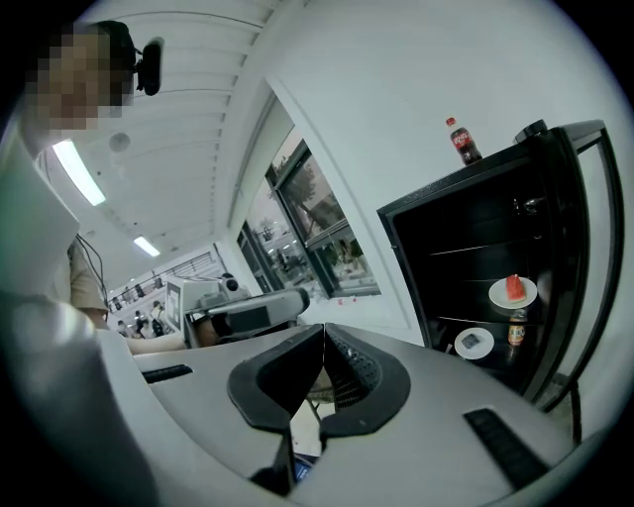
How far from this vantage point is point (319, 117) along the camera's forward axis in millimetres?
696

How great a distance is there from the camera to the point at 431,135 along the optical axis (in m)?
0.427

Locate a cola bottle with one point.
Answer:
[463, 142]

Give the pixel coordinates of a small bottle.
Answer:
[513, 328]

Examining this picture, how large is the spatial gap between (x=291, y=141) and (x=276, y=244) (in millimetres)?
1403

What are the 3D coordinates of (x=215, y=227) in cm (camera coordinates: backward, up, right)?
(-334.4, 65.2, -281.7)

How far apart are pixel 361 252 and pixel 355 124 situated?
3.132 ft

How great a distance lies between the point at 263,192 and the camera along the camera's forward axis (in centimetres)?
180.8

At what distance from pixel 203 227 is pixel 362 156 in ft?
12.902

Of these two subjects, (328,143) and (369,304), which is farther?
(369,304)

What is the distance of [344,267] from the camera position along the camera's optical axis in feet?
5.045

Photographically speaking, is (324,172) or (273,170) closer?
(324,172)

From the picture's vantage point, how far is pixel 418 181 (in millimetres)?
545

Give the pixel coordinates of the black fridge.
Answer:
(446, 267)

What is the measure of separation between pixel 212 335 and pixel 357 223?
803 mm

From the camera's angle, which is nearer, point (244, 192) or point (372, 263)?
point (372, 263)

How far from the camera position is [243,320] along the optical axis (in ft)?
0.390

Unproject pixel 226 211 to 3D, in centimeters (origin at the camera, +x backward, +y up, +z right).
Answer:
(-273.1, 85.3, -204.0)

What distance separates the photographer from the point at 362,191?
29.15 inches

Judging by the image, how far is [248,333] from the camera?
0.121m
